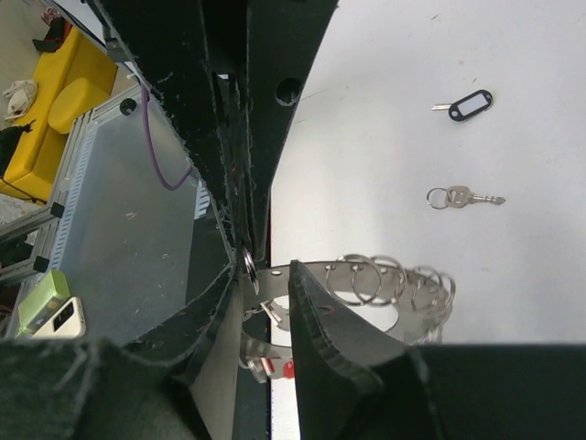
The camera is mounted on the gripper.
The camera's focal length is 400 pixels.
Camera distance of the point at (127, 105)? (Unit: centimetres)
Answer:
83.8cm
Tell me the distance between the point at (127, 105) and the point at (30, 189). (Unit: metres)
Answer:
1.768m
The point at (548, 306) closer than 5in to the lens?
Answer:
no
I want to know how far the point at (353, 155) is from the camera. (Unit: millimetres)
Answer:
501mm
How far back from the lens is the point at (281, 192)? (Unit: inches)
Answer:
20.8in
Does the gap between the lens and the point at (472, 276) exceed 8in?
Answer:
yes
